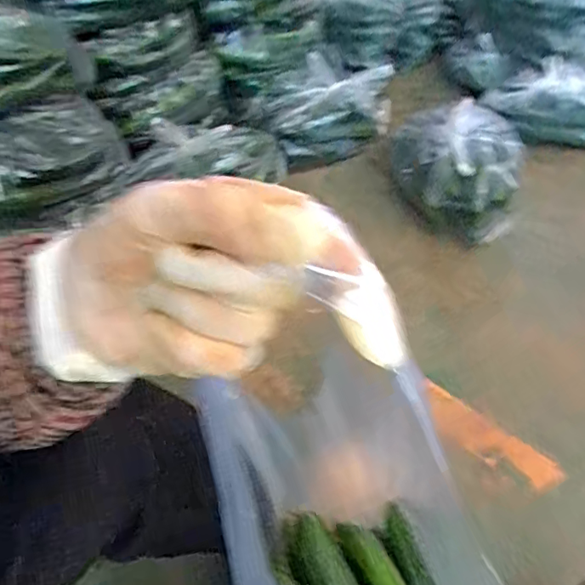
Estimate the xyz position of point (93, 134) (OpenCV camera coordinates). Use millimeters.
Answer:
(-396, -313, 1051)

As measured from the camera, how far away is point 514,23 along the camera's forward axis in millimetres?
1510

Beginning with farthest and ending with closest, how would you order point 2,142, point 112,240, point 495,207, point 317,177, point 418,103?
point 418,103 → point 317,177 → point 495,207 → point 2,142 → point 112,240

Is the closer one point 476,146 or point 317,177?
point 476,146

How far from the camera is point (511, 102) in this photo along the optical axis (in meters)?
1.36

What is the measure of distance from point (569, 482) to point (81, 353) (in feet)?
2.35

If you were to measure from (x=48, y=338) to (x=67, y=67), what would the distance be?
0.90 m

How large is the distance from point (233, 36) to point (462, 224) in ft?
3.12

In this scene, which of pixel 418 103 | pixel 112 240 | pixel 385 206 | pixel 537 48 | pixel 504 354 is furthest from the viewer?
pixel 418 103

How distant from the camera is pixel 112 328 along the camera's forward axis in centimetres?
19.5

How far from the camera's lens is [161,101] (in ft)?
5.22

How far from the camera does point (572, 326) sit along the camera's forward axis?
0.97 m

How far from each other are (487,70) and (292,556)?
163.3cm

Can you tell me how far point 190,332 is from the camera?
18.5 cm

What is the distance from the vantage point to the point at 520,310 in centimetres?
96.3

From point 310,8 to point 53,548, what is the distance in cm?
159.3

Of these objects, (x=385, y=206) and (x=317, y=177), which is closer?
(x=385, y=206)

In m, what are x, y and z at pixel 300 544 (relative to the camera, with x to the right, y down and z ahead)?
(0.006, 0.192, 0.403)

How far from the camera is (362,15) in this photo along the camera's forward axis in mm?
1704

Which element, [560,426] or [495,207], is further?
[495,207]

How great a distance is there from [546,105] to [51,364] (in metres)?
1.46

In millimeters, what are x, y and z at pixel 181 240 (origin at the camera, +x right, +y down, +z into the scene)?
(-38, -18, 179)

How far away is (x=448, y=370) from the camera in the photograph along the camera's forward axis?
91.2 cm
